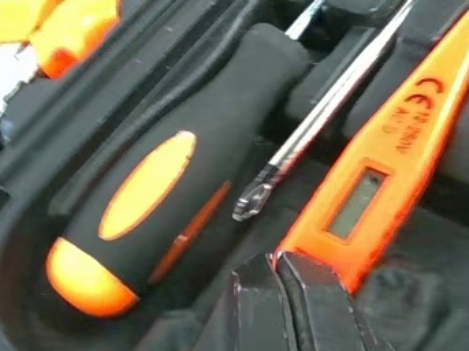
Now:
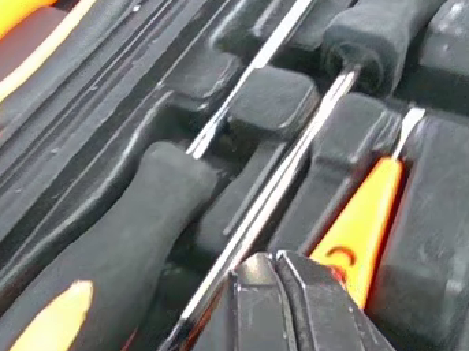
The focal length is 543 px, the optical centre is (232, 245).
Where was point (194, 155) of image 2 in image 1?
[291, 36]
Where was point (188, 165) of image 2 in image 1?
[284, 44]
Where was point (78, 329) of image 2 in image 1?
[182, 170]
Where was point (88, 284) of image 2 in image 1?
[191, 135]
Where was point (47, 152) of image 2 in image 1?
[162, 30]
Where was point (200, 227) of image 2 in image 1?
[290, 98]
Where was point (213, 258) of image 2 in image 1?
[299, 121]
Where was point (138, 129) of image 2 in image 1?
[241, 14]
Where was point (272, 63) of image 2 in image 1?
out of view
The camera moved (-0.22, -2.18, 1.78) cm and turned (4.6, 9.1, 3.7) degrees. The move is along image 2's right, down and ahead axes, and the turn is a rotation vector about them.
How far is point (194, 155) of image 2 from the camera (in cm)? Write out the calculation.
Same point in image 1: (291, 36)
Lens distortion: small
Without the rotation = (291, 36) rotated by (-4.6, -9.1, -3.7) degrees = (192, 85)
Parallax in y = 85 − 155 = -70 px
Pixels from centre = 85 − 245 = -160 px
Depth = (focal length × move down − pixels from centre × move ahead) / parallax = (543 × (-2.18) − (-160) × 1.78) / (-70) = (-1183.74 − (-284.8)) / (-70) = -898.94 / (-70) = 12.8 cm
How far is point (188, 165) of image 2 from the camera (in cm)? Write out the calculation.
Same point in image 1: (284, 44)
Lens distortion: small
Without the rotation = (284, 44) rotated by (-4.6, -9.1, -3.7) degrees = (186, 92)
Parallax in y = 92 − 165 = -73 px
Pixels from centre = 92 − 245 = -153 px
Depth = (focal length × move down − pixels from centre × move ahead) / parallax = (543 × (-2.18) − (-153) × 1.78) / (-73) = (-1183.74 − (-272.34)) / (-73) = -911.4 / (-73) = 12.5 cm
